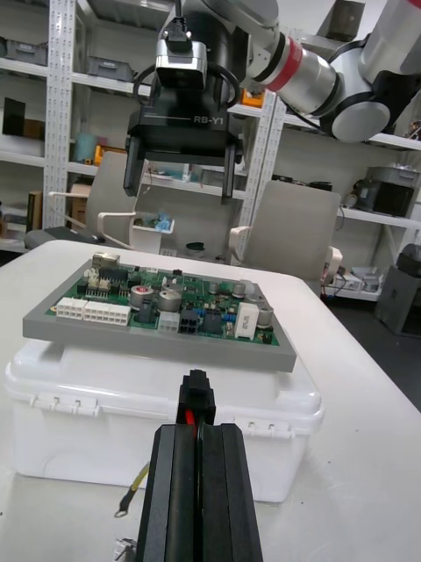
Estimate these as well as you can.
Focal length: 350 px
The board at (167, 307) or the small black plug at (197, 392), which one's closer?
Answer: I'd say the small black plug.
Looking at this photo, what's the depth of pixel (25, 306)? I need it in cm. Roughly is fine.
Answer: Looks like 56cm.
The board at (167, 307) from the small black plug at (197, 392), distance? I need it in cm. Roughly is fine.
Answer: Straight line: 15cm.
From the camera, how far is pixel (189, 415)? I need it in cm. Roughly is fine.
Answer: Looks like 12cm.
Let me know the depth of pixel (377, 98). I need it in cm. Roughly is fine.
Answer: Around 44cm.
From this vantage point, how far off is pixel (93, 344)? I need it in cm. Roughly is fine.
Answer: Maybe 24cm.
